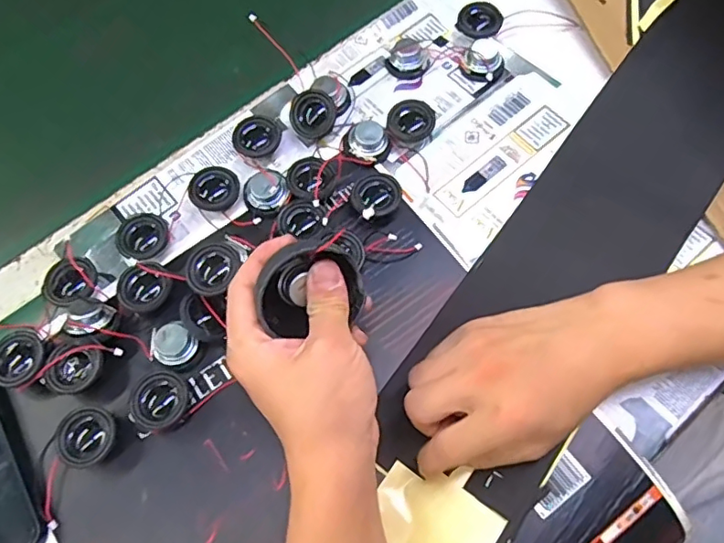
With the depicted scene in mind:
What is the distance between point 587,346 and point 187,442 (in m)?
0.249

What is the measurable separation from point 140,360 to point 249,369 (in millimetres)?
117

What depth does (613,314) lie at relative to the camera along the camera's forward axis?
0.311m

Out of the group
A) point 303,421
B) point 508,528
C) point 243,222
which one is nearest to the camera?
point 303,421

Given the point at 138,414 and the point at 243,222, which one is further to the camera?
the point at 243,222

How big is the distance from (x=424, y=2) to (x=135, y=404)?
396 millimetres

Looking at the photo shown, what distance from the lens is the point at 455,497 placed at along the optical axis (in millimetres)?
327

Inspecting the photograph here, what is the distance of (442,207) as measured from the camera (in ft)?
1.333

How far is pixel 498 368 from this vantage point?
0.296 metres

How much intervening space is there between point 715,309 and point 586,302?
0.067 meters

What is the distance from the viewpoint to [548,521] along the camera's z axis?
32.1cm

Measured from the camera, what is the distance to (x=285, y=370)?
278mm

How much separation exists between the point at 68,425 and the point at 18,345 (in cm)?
7.2

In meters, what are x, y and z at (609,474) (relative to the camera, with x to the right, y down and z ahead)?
(0.148, 0.122, 0.330)

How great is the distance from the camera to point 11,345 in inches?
14.26

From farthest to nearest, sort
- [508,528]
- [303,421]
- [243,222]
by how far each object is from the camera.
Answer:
[243,222]
[508,528]
[303,421]

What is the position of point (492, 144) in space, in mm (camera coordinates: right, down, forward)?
(101, -98, 426)

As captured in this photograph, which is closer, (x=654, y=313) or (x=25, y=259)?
(x=654, y=313)

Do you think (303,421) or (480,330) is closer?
(303,421)

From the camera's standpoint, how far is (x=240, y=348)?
29.3 cm

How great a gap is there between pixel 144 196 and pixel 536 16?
1.154 feet

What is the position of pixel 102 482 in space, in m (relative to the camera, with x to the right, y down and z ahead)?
(-0.160, 0.130, 0.339)

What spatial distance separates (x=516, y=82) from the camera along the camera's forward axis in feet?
1.456
